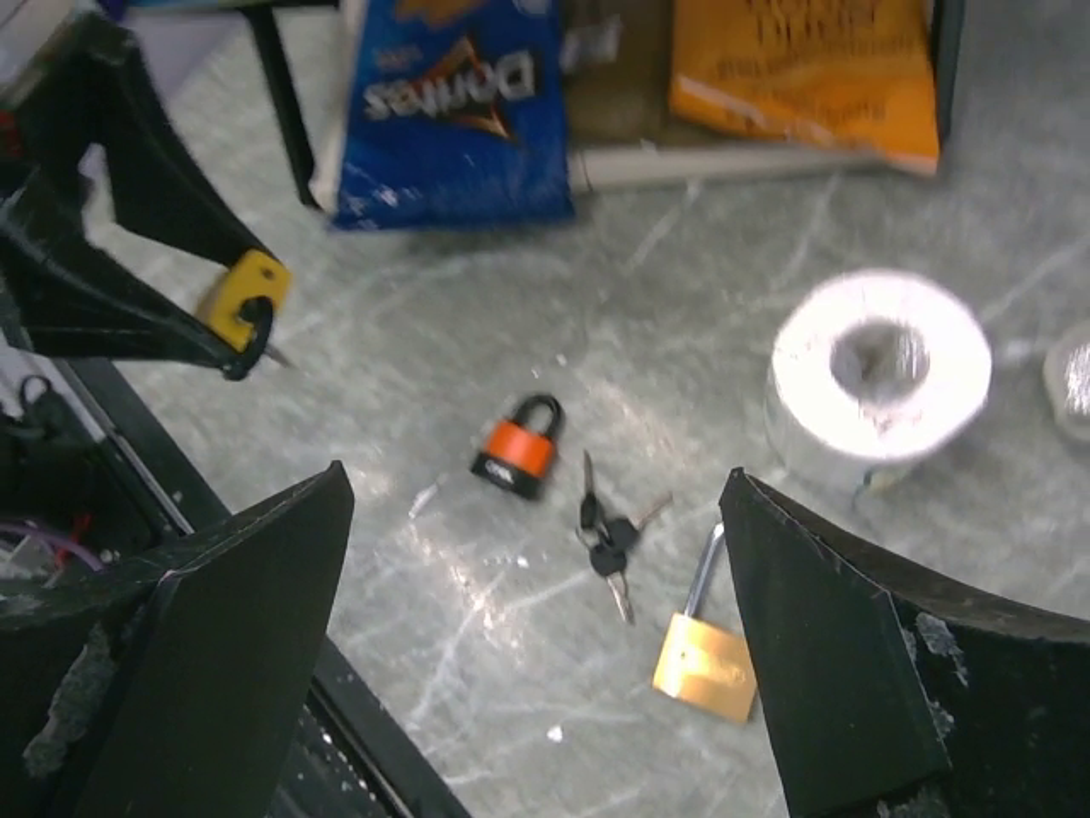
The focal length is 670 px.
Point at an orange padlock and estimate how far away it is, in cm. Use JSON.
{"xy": [516, 455], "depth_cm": 44.3}
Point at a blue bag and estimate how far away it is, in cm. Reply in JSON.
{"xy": [448, 137], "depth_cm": 48.2}
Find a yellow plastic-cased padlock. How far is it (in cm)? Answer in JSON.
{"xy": [256, 276], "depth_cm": 30.2}
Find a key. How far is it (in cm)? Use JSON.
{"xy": [607, 561], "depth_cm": 42.8}
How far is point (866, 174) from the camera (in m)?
0.458
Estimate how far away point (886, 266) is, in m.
0.437
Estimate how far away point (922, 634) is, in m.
0.068
